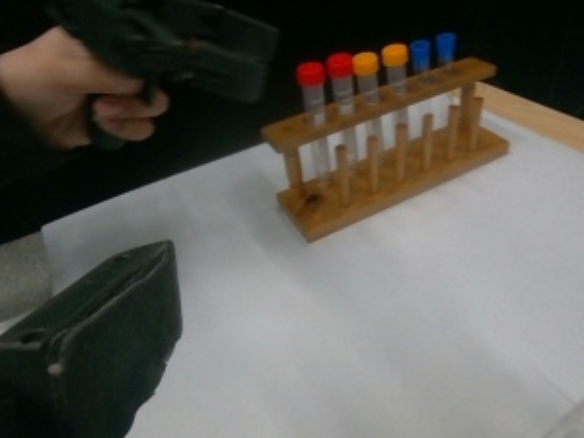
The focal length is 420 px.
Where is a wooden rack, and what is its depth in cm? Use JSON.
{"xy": [398, 170], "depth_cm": 39.2}
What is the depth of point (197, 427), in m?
0.256
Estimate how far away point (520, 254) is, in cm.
34.0
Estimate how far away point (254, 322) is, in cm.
31.2
